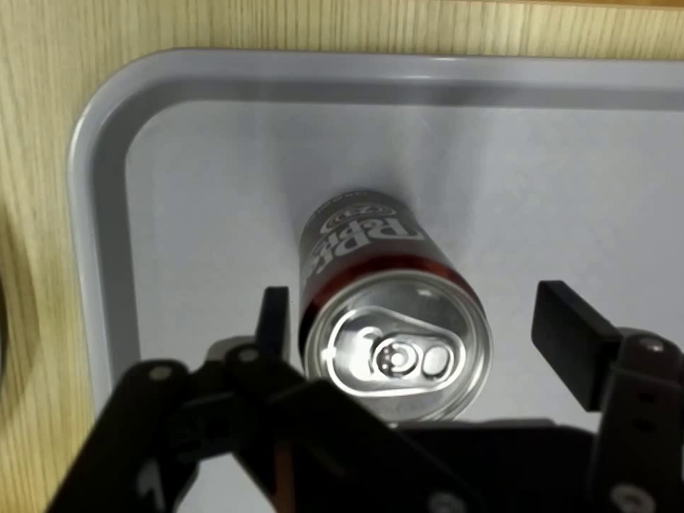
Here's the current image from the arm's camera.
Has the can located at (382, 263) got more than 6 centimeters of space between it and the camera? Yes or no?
yes

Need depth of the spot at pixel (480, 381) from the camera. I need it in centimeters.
15.5

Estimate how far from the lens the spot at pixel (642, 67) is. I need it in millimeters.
215

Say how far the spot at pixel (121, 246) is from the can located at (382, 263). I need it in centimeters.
14.5

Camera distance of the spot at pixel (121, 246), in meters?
0.237

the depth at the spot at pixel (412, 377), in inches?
6.0

